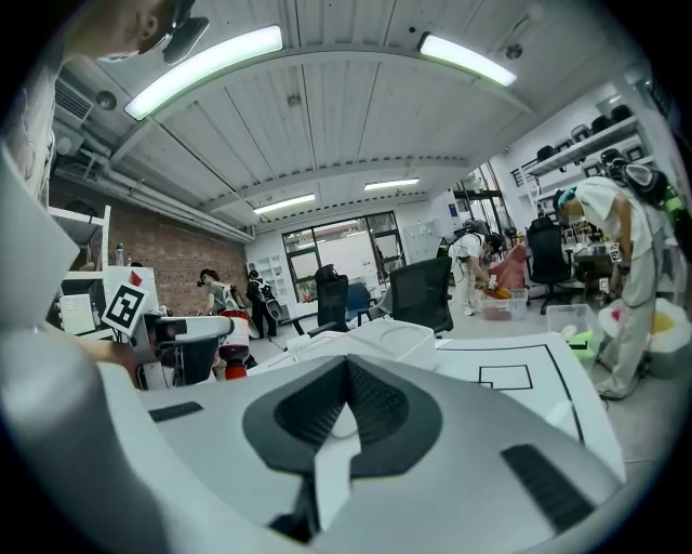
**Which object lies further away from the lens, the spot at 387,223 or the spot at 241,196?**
It would be the spot at 387,223.

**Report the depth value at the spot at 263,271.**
Its depth is about 4.02 m.

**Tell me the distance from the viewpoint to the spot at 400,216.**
Estimated at 4.25 m.

